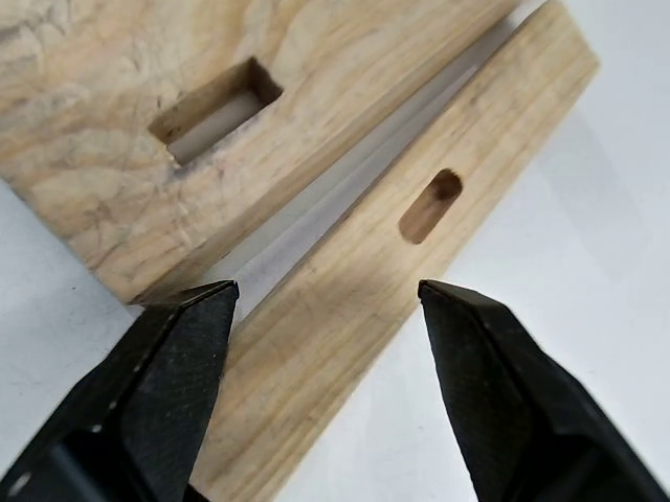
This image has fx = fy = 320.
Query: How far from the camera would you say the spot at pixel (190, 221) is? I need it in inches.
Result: roughly 3.2 inches
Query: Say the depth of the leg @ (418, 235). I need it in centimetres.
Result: roughly 11.2 centimetres
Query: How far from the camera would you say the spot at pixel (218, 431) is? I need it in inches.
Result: roughly 3.4 inches
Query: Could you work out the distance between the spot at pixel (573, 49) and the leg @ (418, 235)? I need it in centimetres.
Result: roughly 11.5 centimetres
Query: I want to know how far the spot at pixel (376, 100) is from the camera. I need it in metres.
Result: roughly 0.105 metres
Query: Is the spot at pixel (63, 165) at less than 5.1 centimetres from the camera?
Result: no
